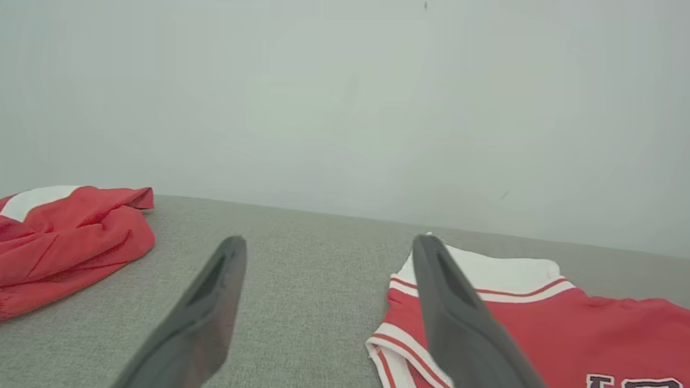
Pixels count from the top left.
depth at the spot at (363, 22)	58.1 centimeters
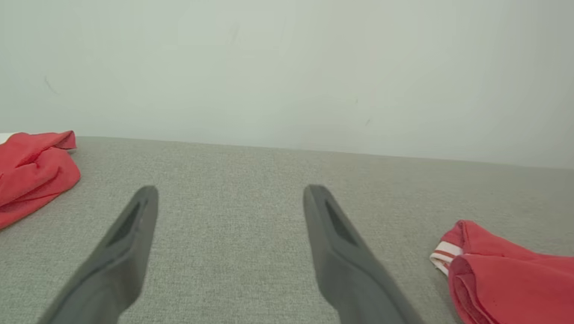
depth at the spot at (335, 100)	68.5 centimeters
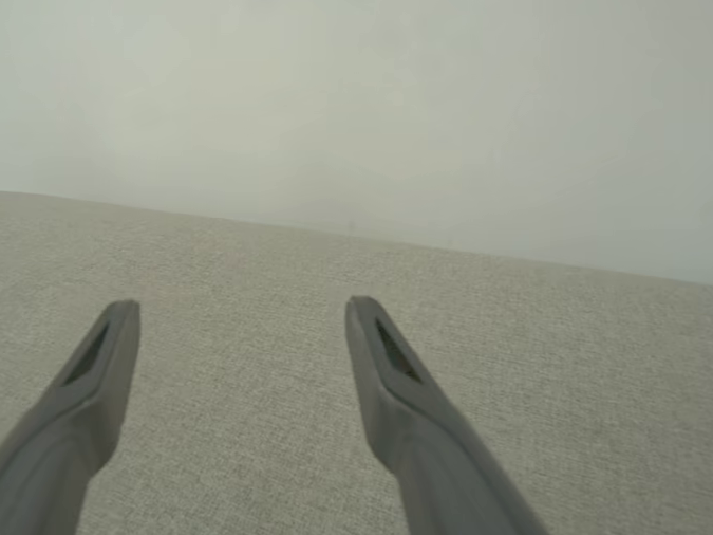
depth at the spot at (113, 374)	8.2 centimeters
